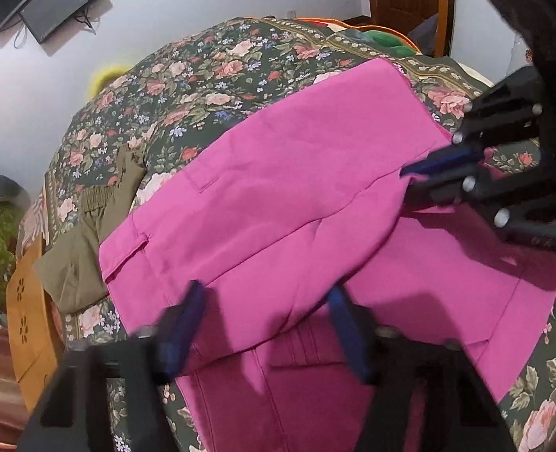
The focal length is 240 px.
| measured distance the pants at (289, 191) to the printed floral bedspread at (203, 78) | 38.1 centimetres |
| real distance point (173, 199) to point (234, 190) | 4.3 centimetres |
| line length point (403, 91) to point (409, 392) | 24.4 centimetres |
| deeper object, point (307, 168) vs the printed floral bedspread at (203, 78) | the printed floral bedspread at (203, 78) |
